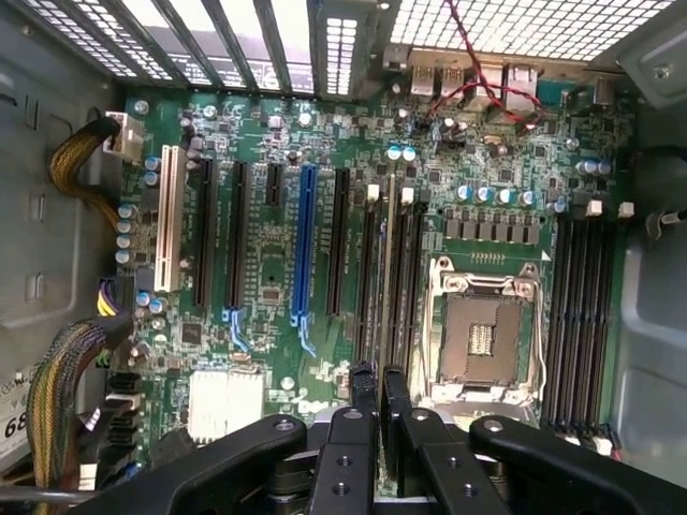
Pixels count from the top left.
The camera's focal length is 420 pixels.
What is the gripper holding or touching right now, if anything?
It seems to be holding a thin, upright stick-like module between its black fingers, over the slots in the middle of the board.
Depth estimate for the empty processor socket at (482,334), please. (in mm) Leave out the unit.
268
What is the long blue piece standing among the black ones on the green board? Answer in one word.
Slot
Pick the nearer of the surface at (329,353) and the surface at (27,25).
surface at (27,25)
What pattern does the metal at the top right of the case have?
It is perforated with a grid of small holes that let bright light through.
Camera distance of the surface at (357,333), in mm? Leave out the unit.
265
